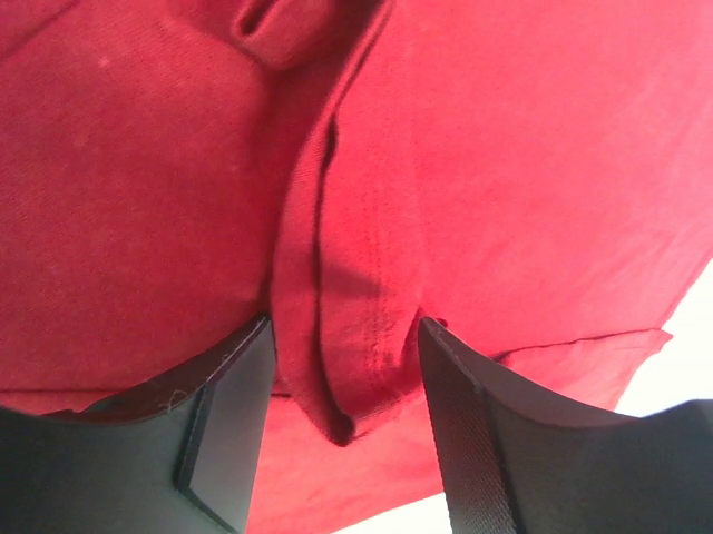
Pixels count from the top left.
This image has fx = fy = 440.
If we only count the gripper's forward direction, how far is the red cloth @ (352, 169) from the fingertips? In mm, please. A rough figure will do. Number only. 19
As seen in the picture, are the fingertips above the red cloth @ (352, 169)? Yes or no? No
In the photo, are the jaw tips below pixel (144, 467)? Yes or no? No
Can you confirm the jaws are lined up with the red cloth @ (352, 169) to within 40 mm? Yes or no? No
